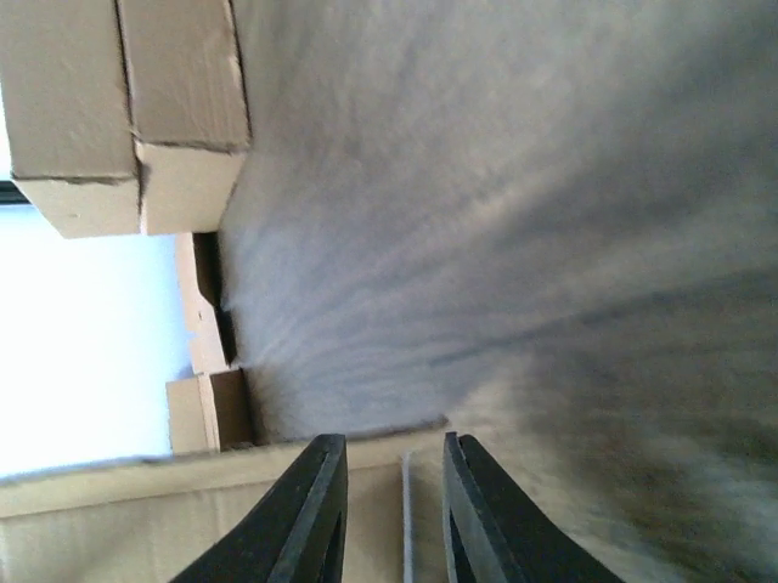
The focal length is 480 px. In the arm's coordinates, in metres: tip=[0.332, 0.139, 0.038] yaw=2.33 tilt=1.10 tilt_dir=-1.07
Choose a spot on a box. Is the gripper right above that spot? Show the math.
Box: at (220, 412)
Spot straight below the gripper: (506, 430)
Gap right in the image ~ -0.309 m
Gap up in the image ~ -0.126 m (as if seen from straight overhead; perspective puts the point's pixel above the landing spot)
Image right, in the arm's axes = (cos(yaw), sin(yaw)) = (cos(2.33), sin(2.33)) = (-0.688, 0.725)
Image up, in the arm's axes = (-sin(yaw), cos(yaw)) = (-0.725, -0.688)
Move = gap right * image right + gap up * image up = -0.309 * (-0.688, 0.725) + (-0.126) * (-0.725, -0.688) = (0.304, -0.137) m
Goal = tip + move = (0.332, 0.139) + (0.304, -0.137) = (0.636, 0.002) m
Distance to move = sqrt(0.304**2 + (-0.137)**2) = 0.333 m
Lined up (within 0.02 m)? 0.333 >= 0.02, so no
